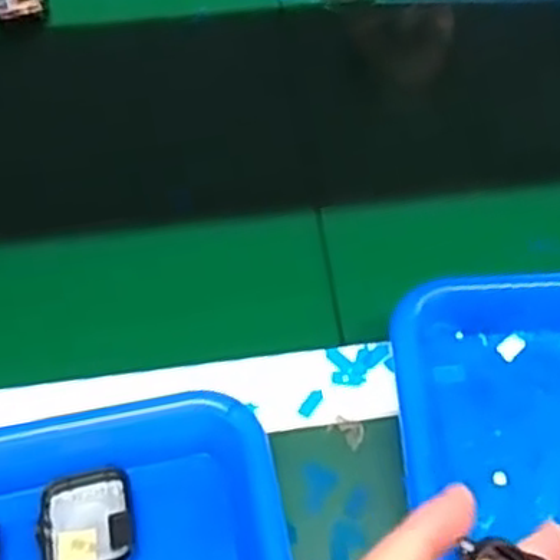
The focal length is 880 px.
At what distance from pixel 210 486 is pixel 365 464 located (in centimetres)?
7.0

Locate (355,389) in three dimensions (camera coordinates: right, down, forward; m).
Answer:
(0.037, 0.052, 0.423)

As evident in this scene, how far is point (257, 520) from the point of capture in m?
0.36

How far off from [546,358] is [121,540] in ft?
0.69

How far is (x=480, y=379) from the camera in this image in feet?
1.36

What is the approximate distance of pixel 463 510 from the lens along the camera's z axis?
26.0cm

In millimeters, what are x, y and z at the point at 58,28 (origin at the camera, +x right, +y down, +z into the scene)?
(-157, -179, 620)

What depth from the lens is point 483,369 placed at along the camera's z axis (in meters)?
0.42

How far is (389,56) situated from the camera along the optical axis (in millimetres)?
1161

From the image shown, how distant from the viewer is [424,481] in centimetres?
36.8

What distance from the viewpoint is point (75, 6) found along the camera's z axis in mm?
628

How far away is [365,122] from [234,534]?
3.033 feet

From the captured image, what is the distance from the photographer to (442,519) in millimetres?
256

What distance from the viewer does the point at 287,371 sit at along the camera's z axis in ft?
1.43

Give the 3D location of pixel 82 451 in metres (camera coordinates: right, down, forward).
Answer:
(-0.087, 0.075, 0.403)
